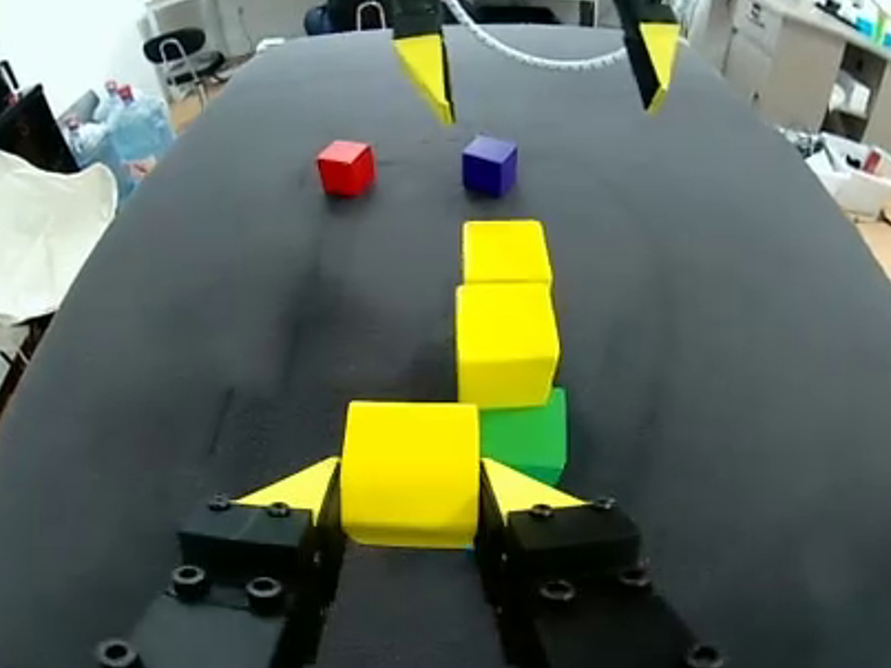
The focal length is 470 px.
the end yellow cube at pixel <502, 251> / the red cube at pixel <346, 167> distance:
19.2 cm
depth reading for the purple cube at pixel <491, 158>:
30.8 cm
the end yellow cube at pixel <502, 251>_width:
3.0 cm
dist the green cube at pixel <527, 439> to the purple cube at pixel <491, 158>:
21.6 cm
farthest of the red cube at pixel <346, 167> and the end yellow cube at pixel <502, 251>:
the red cube
